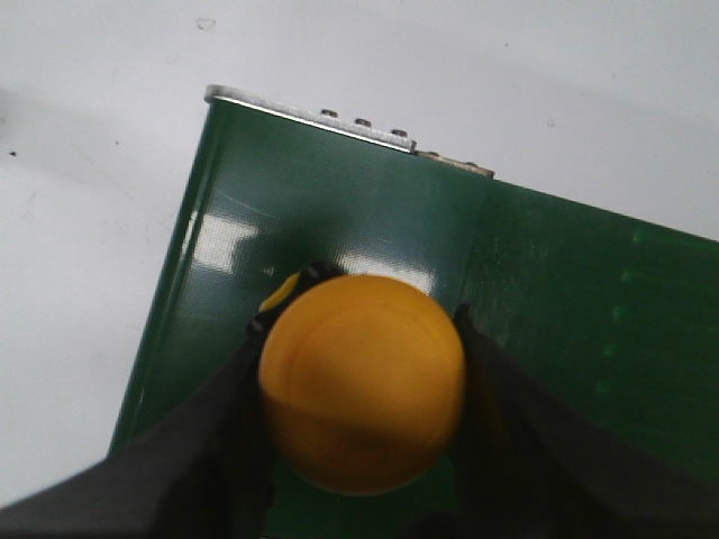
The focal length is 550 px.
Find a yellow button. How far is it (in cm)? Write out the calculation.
Position in the image: (363, 362)
Opposite edges: (362, 275), (362, 494)
Apparent size = 494 − 275 = 219 px
Physical size ≈ 4.1 cm
Depth = focal length × physical size / apparent size = 550 × 4.1 / 219 = 10.3 cm
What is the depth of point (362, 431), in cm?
10.0
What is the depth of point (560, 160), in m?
0.286
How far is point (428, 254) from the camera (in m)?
0.211
